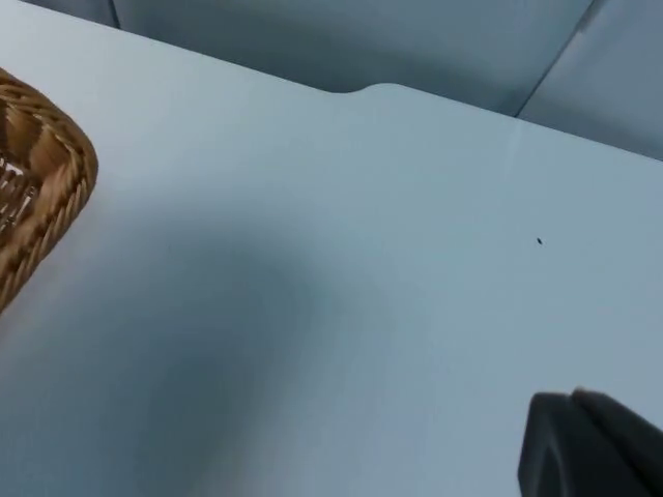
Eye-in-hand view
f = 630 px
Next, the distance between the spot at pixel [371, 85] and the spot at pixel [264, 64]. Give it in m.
It's about 0.111m.
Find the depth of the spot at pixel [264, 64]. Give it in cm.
Somewhere near 64.3cm.
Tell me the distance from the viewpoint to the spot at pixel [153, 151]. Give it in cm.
The spot at pixel [153, 151] sits about 52.3cm away.
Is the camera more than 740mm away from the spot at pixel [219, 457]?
no
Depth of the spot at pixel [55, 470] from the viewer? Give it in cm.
About 42.7cm from the camera.
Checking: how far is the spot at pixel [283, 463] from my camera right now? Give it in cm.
Estimated at 44.5cm.
